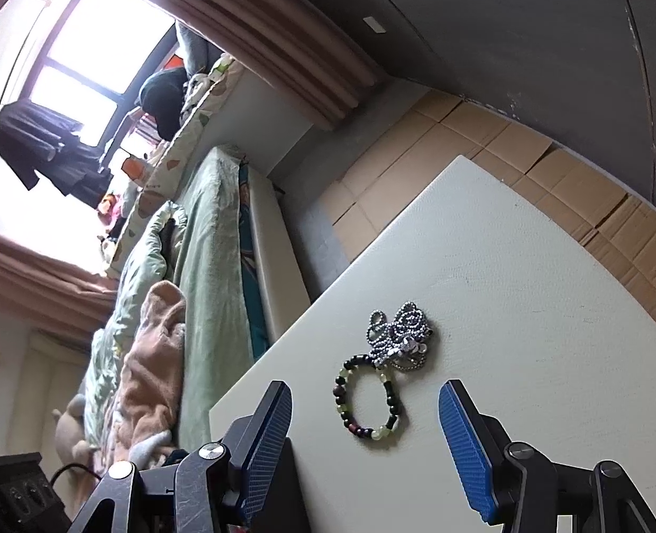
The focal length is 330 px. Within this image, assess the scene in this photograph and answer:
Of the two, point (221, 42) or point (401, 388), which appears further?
point (221, 42)

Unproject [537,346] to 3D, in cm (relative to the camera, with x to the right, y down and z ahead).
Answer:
(11.6, 4.2, 15.1)

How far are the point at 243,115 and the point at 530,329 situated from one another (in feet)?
5.321

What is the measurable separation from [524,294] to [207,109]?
5.340 feet

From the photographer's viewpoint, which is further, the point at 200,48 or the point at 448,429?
the point at 200,48

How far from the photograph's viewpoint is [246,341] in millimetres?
588

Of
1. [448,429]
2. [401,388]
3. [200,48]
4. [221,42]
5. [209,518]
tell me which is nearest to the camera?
[209,518]

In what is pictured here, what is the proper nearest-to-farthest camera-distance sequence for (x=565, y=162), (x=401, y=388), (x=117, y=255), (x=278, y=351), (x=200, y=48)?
(x=401, y=388)
(x=278, y=351)
(x=565, y=162)
(x=200, y=48)
(x=117, y=255)

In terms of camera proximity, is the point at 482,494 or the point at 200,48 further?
the point at 200,48

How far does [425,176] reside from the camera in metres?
0.951

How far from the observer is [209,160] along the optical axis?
1.316 m

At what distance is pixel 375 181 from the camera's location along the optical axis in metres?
1.130

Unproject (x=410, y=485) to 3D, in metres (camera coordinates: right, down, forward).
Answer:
(0.050, 0.138, 0.168)

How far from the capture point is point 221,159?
1.296 m

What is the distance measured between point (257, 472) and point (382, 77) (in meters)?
1.761

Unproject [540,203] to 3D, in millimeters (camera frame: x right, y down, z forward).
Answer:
(475, -159, 618)

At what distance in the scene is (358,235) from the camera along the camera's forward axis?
1065 millimetres

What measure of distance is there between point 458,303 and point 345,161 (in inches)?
49.54

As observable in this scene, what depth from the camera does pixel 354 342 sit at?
26.1cm

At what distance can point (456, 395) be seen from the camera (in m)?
0.094

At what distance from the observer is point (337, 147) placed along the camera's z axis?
1475mm

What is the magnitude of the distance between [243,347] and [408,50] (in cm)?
110.9

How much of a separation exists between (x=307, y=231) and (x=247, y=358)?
0.832 m
